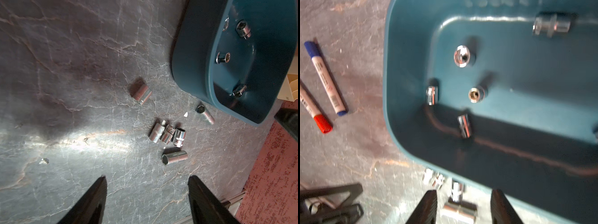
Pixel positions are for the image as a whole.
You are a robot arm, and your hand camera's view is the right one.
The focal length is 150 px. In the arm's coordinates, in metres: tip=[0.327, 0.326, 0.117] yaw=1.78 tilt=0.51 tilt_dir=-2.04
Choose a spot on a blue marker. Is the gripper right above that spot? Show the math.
Blue marker: at (324, 77)
Going straight down, the gripper lands at: (493, 147)
Gap right in the picture ≈ -0.316 m
Gap up in the picture ≈ 0.082 m
Picture right, in the arm's axes = (cos(yaw), sin(yaw)) = (cos(1.78), sin(1.78)) = (-0.208, 0.978)
Picture up, in the arm's axes = (-sin(yaw), cos(yaw)) = (-0.978, -0.208)
Move = gap right × picture right + gap up × picture up = -0.316 × (-0.208, 0.978) + 0.082 × (-0.978, -0.208) = (-0.014, -0.326) m
New position = tip + move = (0.327, 0.326) + (-0.014, -0.326) = (0.313, 0.000) m
Length of the move = √((-0.014)² + (-0.326)²) = 0.326 m
Lined up (within 0.02 m)? 0.326 ≥ 0.02, so no
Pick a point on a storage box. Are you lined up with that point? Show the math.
Storage box: at (400, 39)
Going straight down, the gripper lands at: (493, 147)
Gap right in the picture ≈ -0.089 m
Gap up in the picture ≈ 0.110 m
Picture right, in the arm's axes = (cos(yaw), sin(yaw)) = (cos(1.78), sin(1.78)) = (-0.208, 0.978)
Picture up, in the arm's axes = (-sin(yaw), cos(yaw)) = (-0.978, -0.208)
Move = gap right × picture right + gap up × picture up = -0.089 × (-0.208, 0.978) + 0.110 × (-0.978, -0.208) = (-0.089, -0.110) m
New position = tip + move = (0.327, 0.326) + (-0.089, -0.110) = (0.238, 0.216) m
Length of the move = √((-0.089)² + (-0.110)²) = 0.141 m
Lined up (within 0.02 m)? 0.141 ≥ 0.02, so no
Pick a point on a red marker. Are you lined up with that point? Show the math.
Red marker: at (309, 104)
Going straight down, the gripper lands at: (493, 147)
Gap right in the picture ≈ -0.384 m
Gap up in the picture ≈ 0.030 m
Picture right, in the arm's axes = (cos(yaw), sin(yaw)) = (cos(1.78), sin(1.78)) = (-0.208, 0.978)
Picture up, in the arm's axes = (-sin(yaw), cos(yaw)) = (-0.978, -0.208)
Move = gap right × picture right + gap up × picture up = -0.384 × (-0.208, 0.978) + 0.030 × (-0.978, -0.208) = (0.051, -0.382) m
New position = tip + move = (0.327, 0.326) + (0.051, -0.382) = (0.378, -0.056) m
Length of the move = √(0.051² + (-0.382)²) = 0.385 m
Lined up (within 0.02 m)? 0.385 ≥ 0.02, so no
